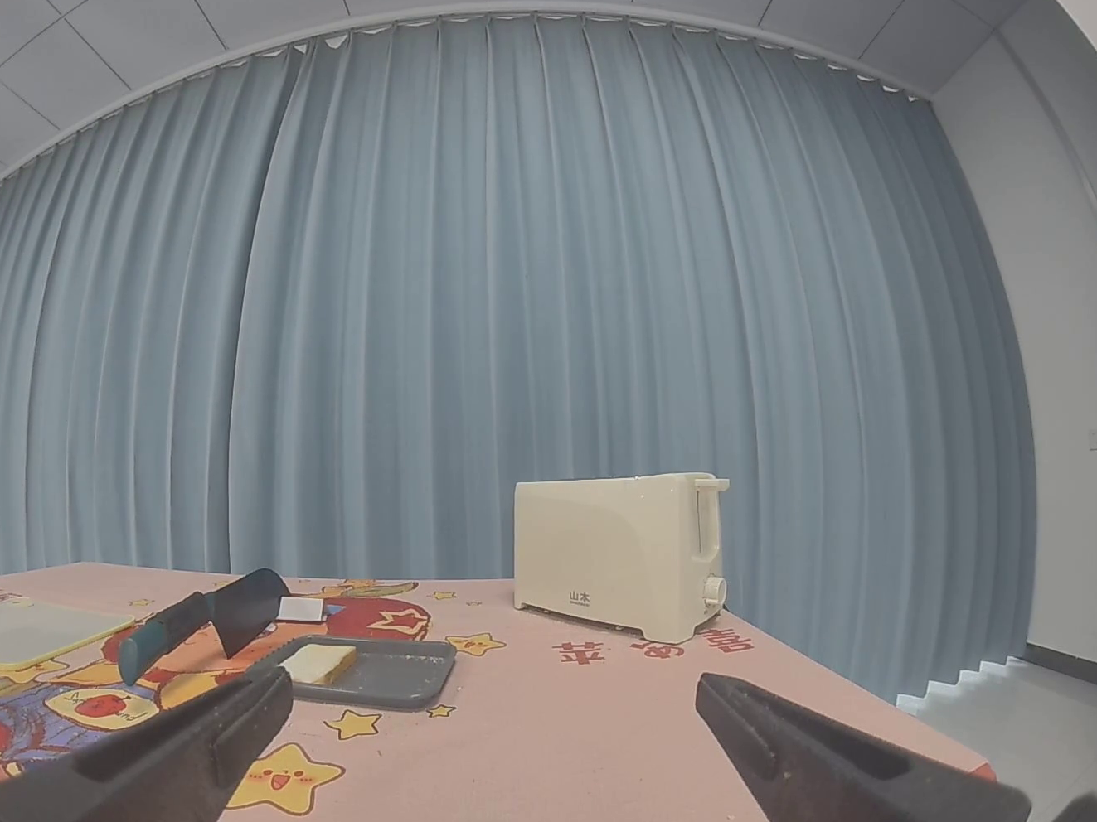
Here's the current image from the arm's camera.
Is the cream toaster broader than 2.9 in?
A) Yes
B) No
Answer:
A
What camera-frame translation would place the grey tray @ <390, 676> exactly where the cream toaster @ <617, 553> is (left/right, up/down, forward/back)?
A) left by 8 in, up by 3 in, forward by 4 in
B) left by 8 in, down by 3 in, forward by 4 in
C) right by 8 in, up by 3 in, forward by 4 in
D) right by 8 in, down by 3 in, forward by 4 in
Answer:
C
